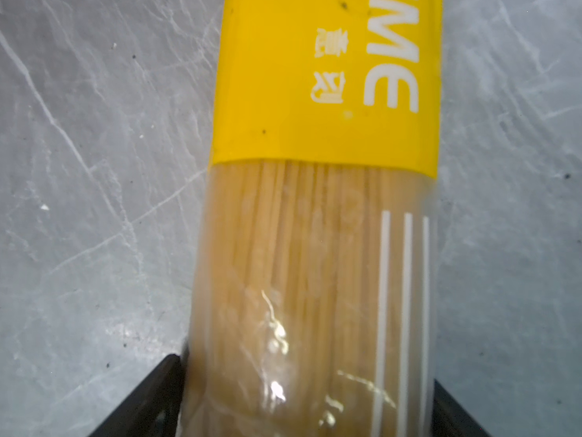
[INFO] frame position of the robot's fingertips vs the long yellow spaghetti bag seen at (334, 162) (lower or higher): lower
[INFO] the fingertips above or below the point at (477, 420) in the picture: above
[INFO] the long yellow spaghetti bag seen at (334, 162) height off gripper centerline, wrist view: up by 6.6 cm
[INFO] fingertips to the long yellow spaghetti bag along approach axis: 1.6 cm
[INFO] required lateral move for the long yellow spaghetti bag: right
